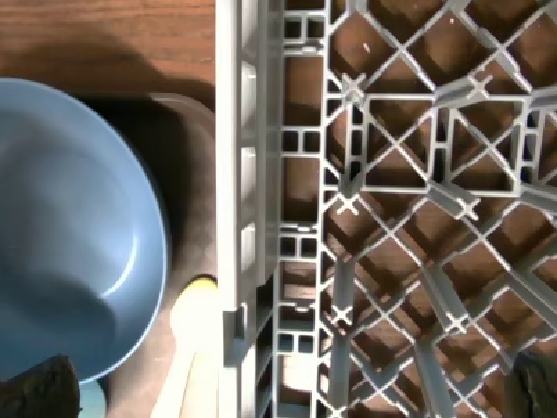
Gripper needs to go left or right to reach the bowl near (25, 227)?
left
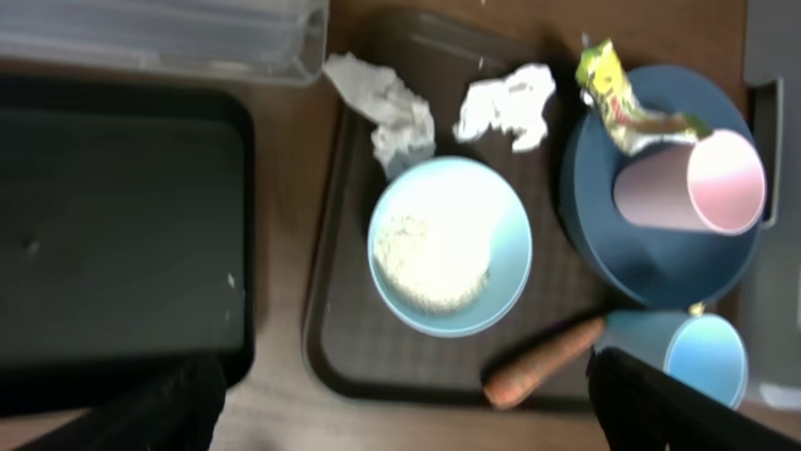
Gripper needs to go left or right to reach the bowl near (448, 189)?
right
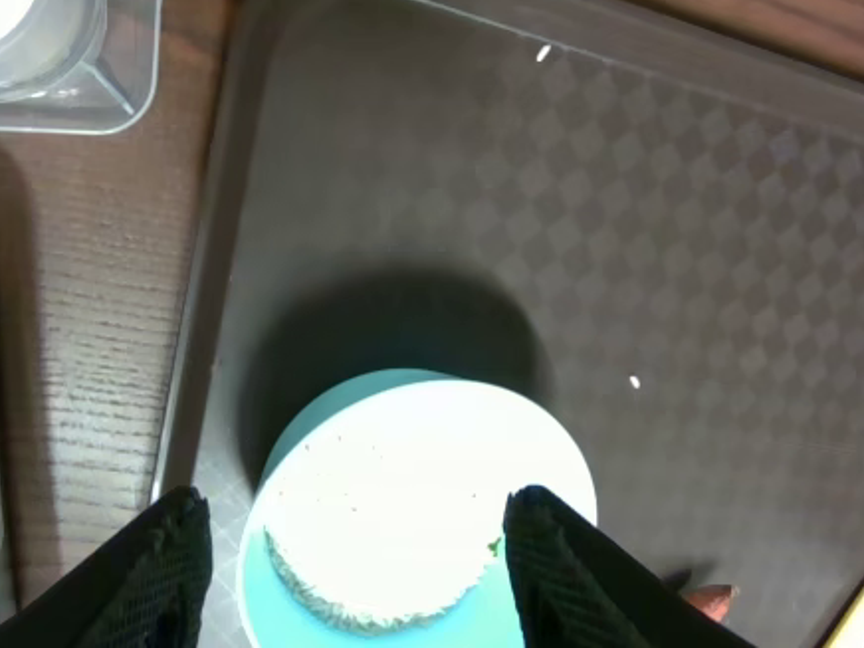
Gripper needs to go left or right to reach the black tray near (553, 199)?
right
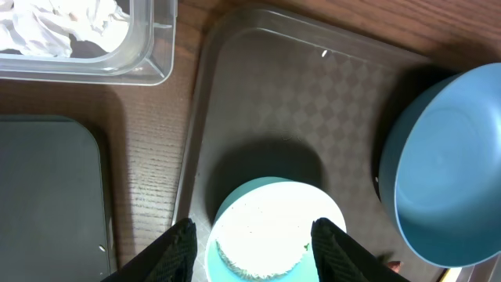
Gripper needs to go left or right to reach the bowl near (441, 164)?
right
